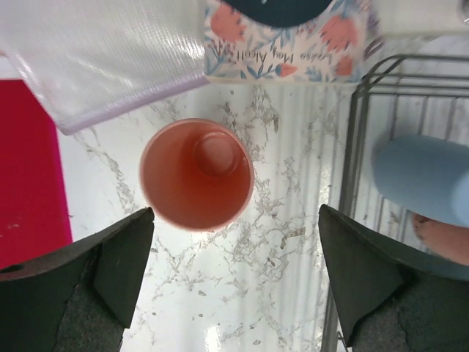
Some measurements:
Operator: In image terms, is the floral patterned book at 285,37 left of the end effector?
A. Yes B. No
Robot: B.
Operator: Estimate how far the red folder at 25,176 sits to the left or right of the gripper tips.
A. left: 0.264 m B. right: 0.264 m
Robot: A.
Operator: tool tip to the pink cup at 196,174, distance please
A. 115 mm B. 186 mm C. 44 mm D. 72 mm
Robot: B.
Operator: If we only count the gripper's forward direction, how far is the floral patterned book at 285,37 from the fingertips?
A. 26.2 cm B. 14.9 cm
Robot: B.
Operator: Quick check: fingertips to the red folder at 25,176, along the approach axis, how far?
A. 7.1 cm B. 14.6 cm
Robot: B.
